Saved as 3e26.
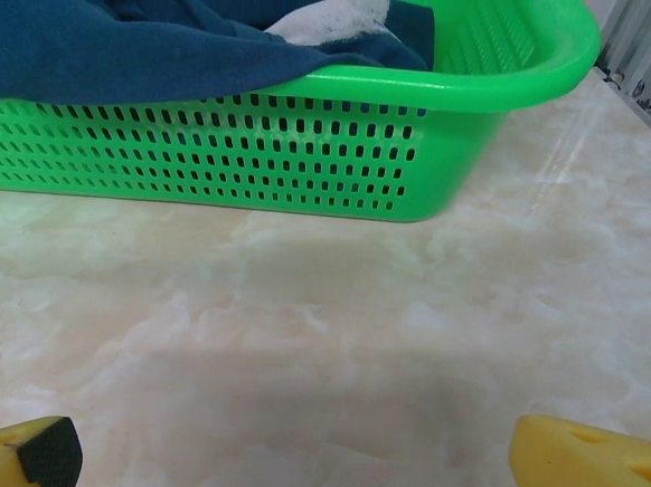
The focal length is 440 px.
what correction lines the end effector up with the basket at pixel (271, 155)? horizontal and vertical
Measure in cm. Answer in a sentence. The sideways and vertical offset from the gripper's axis to the basket at pixel (271, 155) is 1.0 centimetres to the left and 3.3 centimetres up.
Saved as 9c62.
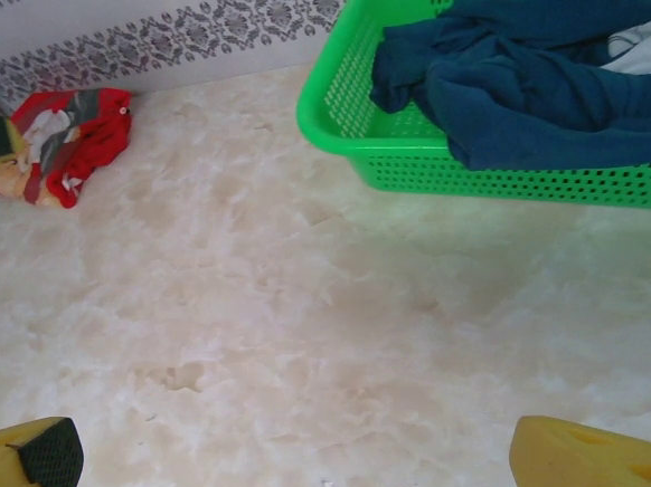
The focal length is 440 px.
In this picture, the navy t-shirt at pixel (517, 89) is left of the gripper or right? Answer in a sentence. Compared with the jaws, the navy t-shirt at pixel (517, 89) is off to the right.
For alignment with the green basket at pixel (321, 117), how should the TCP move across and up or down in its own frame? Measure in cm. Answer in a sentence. The alignment correction needed for the green basket at pixel (321, 117) in the gripper's own frame is 2.5 centimetres to the right and 2.9 centimetres up.
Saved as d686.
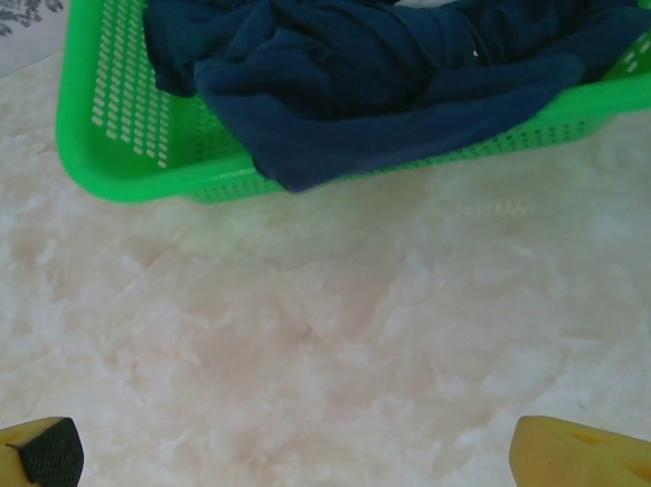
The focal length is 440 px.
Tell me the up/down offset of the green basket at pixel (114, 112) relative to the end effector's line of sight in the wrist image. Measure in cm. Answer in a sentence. Looking through the wrist camera, the vertical separation between the gripper's forward line and the green basket at pixel (114, 112) is 4.1 centimetres up.
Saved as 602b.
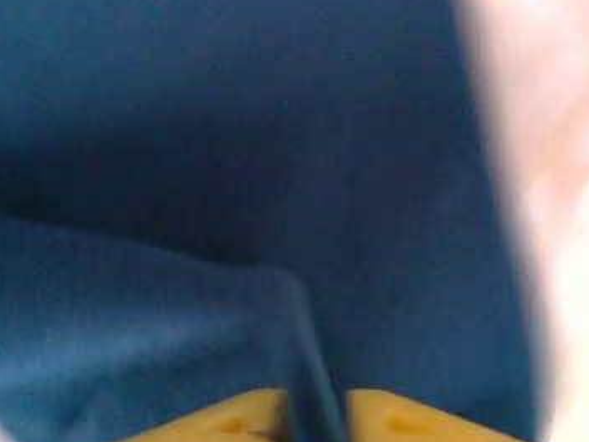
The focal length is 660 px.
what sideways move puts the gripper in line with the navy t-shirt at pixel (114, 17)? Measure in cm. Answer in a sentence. Taken left-right from the claw, the navy t-shirt at pixel (114, 17) is located 5.1 centimetres to the left.
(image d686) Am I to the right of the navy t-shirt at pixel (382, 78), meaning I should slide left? No
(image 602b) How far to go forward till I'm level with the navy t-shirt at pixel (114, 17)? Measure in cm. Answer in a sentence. The approach-axis offset between the TCP and the navy t-shirt at pixel (114, 17) is 9.9 centimetres.
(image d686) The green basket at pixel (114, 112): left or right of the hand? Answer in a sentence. To center on the green basket at pixel (114, 112), the arm must translate left.
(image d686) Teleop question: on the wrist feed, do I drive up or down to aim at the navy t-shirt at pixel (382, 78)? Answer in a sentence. To point straight at the navy t-shirt at pixel (382, 78), the robot's hand shifts in its camera picture up.
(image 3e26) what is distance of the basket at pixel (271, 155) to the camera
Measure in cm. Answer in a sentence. The camera is separated from the basket at pixel (271, 155) by 20.3 centimetres.
